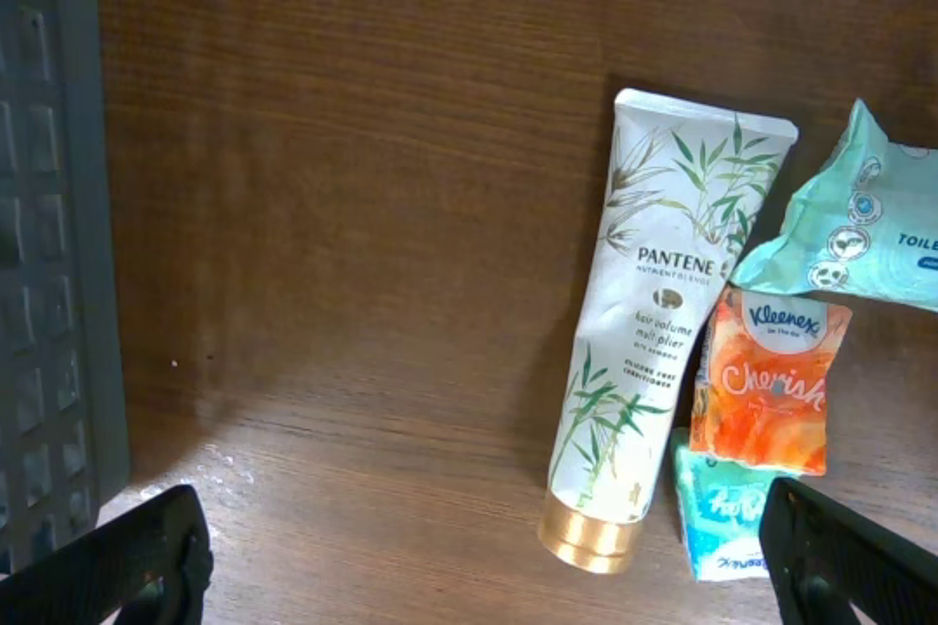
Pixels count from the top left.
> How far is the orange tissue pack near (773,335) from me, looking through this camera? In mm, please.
About 238 mm.
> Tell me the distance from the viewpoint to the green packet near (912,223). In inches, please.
About 8.3 in.
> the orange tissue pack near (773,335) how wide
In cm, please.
5.0 cm
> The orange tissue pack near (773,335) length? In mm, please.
Roughly 73 mm.
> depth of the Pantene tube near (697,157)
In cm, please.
It's about 23.4 cm away.
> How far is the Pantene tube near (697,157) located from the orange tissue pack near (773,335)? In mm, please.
It comes to 82 mm.
